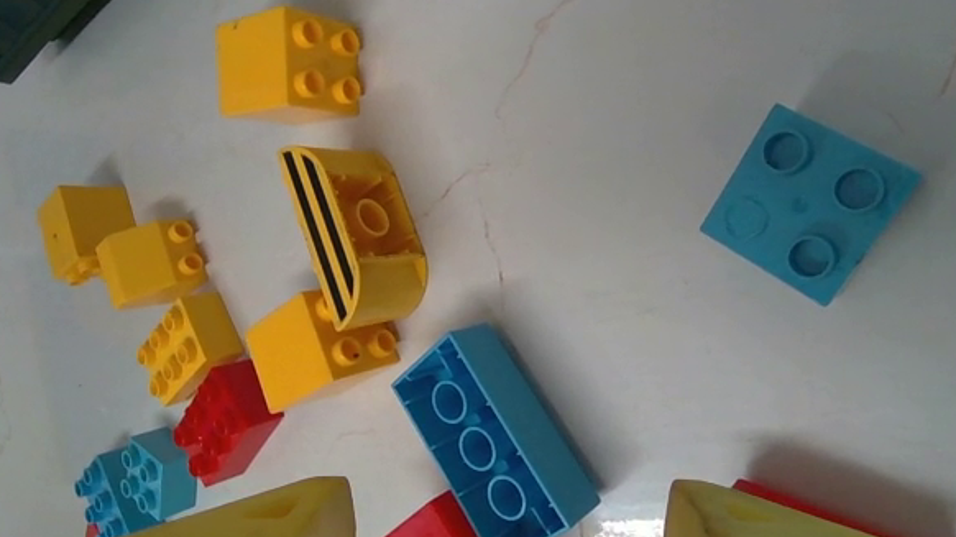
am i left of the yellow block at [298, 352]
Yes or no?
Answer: No
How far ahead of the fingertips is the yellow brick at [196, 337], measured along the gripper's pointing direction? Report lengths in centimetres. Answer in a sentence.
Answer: Along the tool axis, the yellow brick at [196, 337] sits beyond the tool tip by 16.5 centimetres.
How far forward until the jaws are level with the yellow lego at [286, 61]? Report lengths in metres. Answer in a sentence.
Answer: The forward offset of the yellow lego at [286, 61] from the gripper's fingertips along the tool axis is 0.146 metres.
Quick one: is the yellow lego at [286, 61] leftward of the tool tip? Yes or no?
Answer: Yes
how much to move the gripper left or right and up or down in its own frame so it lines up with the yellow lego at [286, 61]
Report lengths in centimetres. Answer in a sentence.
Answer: The in-plane displacement from the gripper axis to the yellow lego at [286, 61] amounts to 7.2 centimetres left and 4.2 centimetres up.
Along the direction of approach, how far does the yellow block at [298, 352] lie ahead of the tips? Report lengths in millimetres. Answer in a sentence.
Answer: Projected onto the approach axis, the distance from the fingertips to the yellow block at [298, 352] comes to 112 millimetres.
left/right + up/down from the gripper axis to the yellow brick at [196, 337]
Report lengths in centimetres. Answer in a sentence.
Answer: The in-plane displacement from the gripper axis to the yellow brick at [196, 337] amounts to 13.4 centimetres left and 7.4 centimetres down.
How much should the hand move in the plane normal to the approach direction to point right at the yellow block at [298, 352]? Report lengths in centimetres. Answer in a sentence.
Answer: To center the yellow block at [298, 352] on the tool axis, the gripper moves 7.0 centimetres left and 4.7 centimetres down.
